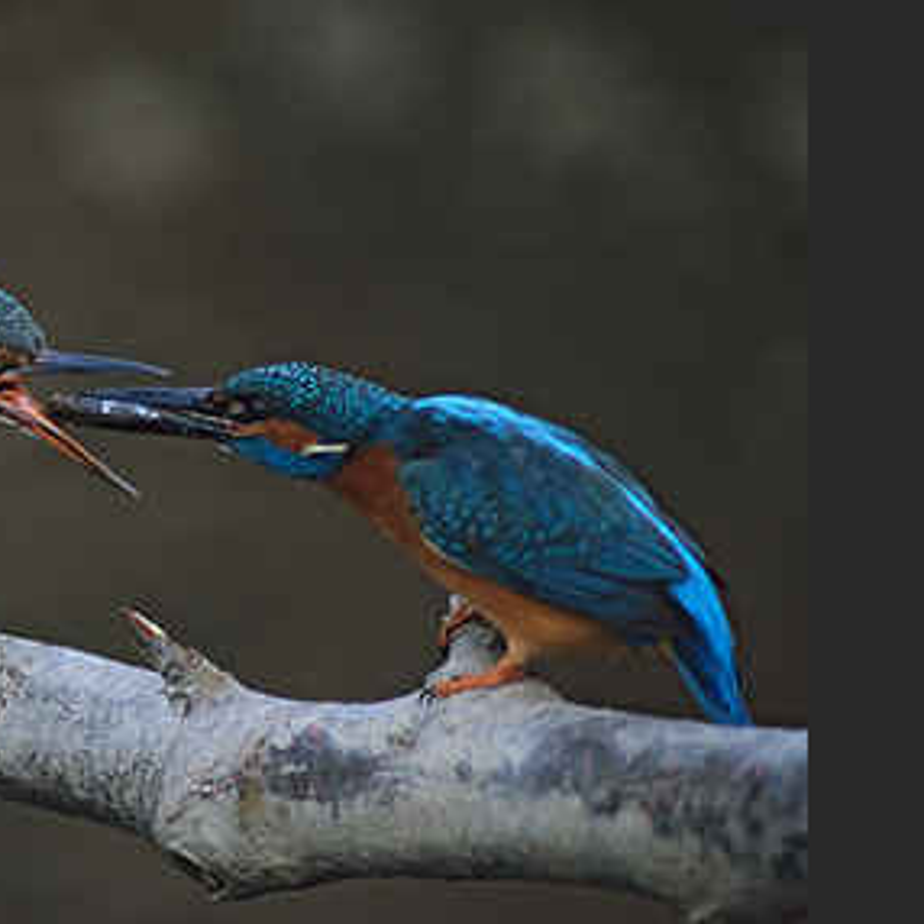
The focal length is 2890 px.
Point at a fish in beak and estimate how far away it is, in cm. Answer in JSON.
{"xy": [147, 411], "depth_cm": 60.5}
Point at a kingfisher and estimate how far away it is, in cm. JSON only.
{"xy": [470, 512], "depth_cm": 60.5}
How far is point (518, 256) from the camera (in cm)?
84.2
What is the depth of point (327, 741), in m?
0.615
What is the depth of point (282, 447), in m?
0.606
